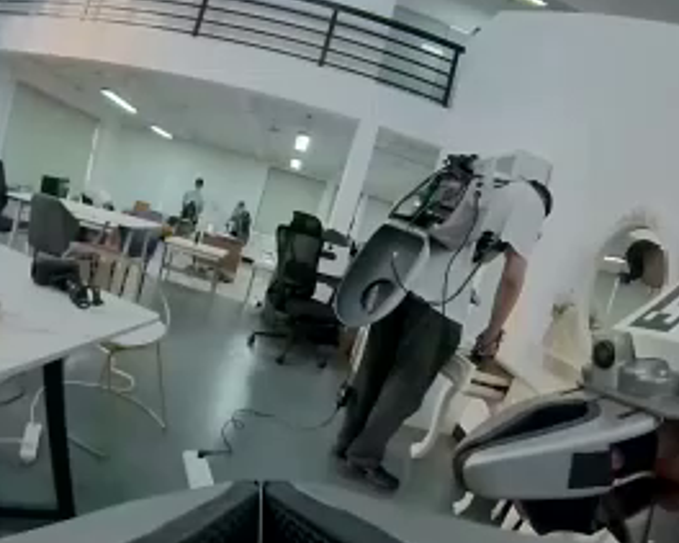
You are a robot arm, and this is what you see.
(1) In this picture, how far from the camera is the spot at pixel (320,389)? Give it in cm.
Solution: Approx. 269 centimeters
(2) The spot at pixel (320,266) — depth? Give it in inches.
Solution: Approx. 142 inches
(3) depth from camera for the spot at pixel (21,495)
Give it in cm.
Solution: Approx. 88 centimeters
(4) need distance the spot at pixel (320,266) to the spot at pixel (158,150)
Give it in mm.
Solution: Approx. 3911 millimeters
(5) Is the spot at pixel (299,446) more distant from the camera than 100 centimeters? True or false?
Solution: True
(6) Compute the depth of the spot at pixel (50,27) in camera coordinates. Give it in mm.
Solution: Approx. 3695 millimeters
